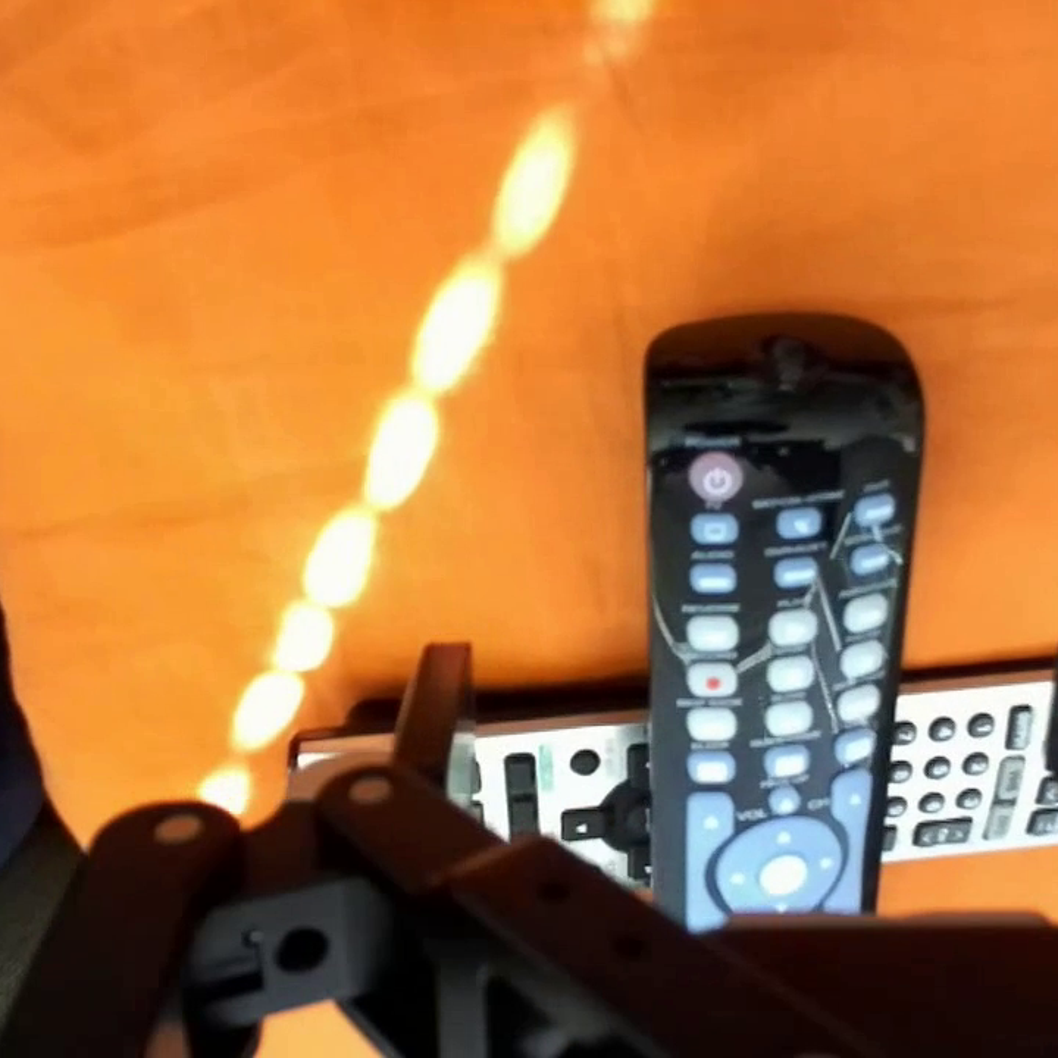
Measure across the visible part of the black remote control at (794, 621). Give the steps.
Real size ≈ 4.5 cm
Edges: (652, 624), (902, 620)
Size in pixels = √((902 - 652)² + (624 - 620)²) = 250 px
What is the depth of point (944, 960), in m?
0.091
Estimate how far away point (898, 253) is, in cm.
19.0
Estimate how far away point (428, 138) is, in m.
0.183
